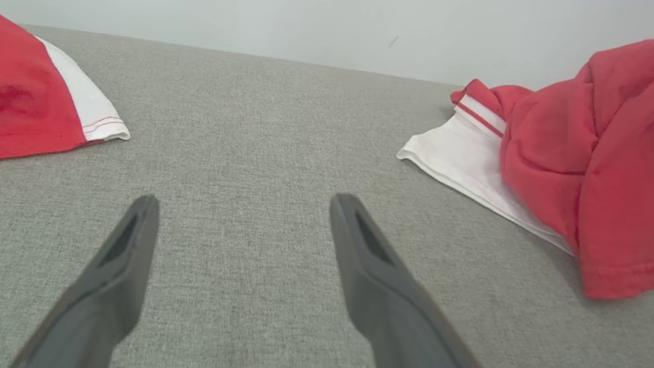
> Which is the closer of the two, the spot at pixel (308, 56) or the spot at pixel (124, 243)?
spot at pixel (124, 243)
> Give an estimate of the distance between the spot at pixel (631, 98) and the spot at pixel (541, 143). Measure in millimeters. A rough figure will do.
53
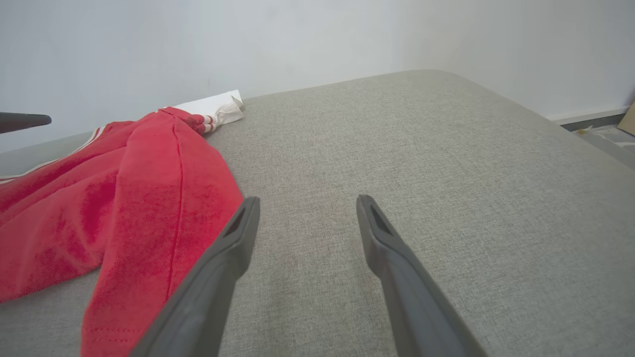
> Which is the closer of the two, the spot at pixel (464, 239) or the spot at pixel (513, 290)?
spot at pixel (513, 290)
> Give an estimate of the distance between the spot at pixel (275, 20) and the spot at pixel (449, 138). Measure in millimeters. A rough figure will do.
444
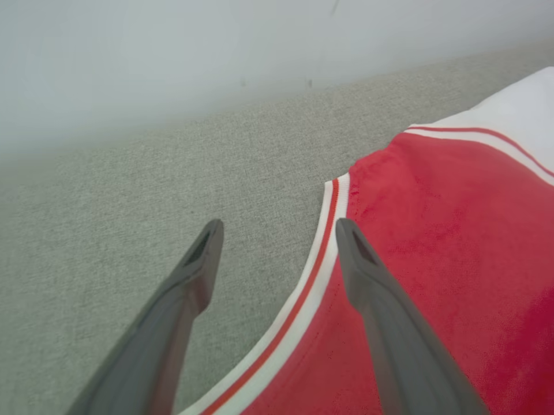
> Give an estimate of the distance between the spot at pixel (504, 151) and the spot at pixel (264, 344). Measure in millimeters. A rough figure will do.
179
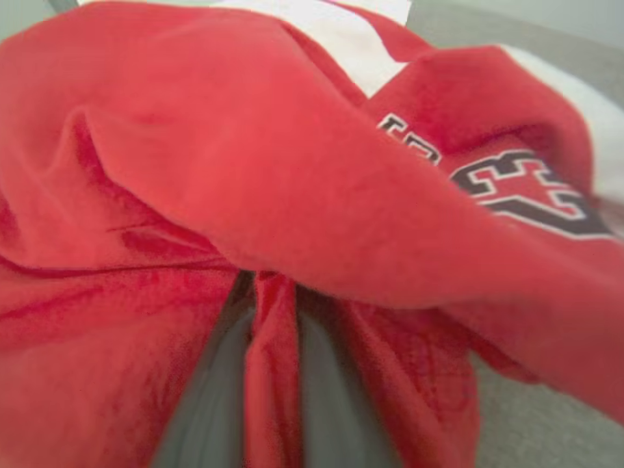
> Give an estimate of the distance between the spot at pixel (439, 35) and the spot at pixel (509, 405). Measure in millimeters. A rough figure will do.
206
